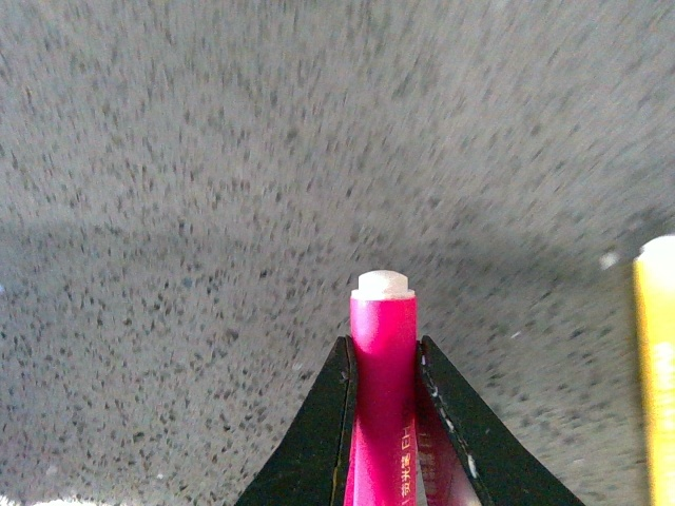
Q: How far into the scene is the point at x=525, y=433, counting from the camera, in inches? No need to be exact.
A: Approximately 5 in.
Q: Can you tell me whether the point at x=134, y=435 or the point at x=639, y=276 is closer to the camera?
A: Looks like the point at x=639, y=276.
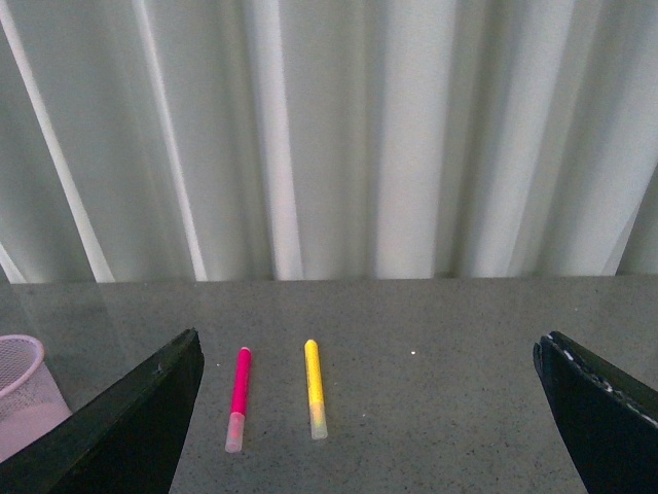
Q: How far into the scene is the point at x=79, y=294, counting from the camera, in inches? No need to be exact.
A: Approximately 25 in.
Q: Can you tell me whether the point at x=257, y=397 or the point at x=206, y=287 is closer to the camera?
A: Looks like the point at x=257, y=397.
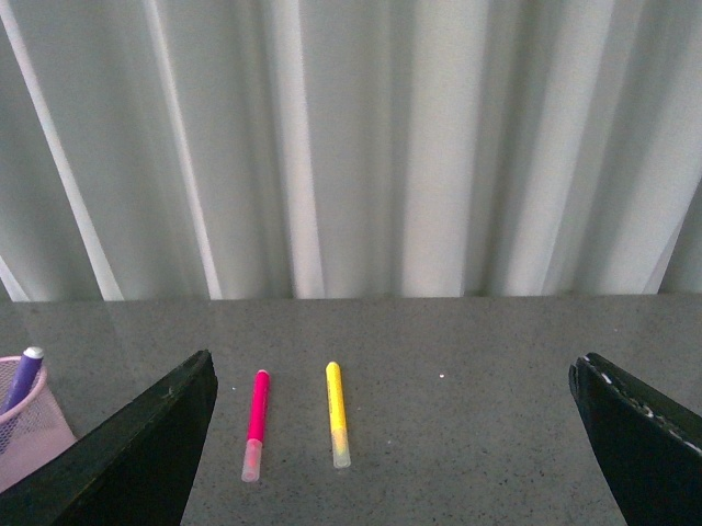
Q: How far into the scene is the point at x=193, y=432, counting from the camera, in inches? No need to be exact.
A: Approximately 4 in.
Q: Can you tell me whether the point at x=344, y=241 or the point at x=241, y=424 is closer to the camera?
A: Looks like the point at x=241, y=424.
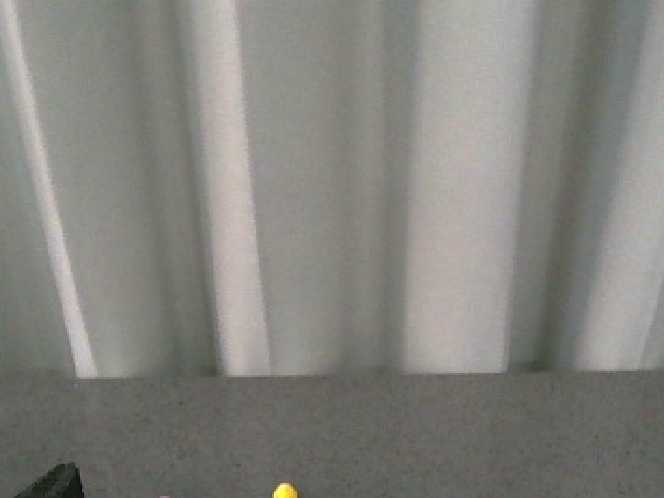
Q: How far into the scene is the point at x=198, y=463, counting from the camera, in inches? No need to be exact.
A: Approximately 21 in.
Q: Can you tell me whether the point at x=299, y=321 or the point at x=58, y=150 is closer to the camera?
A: Looks like the point at x=58, y=150.
